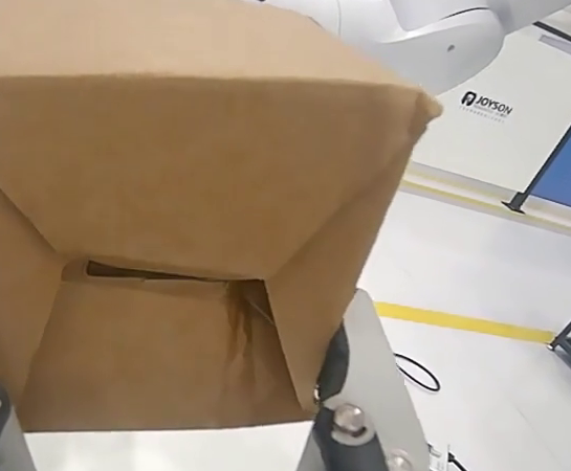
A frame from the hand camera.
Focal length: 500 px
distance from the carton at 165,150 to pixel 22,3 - 0.05m
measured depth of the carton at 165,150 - 0.08m
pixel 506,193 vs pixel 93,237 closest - Pixel 93,237
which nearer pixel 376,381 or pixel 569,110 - Pixel 376,381
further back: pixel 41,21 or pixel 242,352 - Pixel 242,352
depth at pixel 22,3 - 0.09m
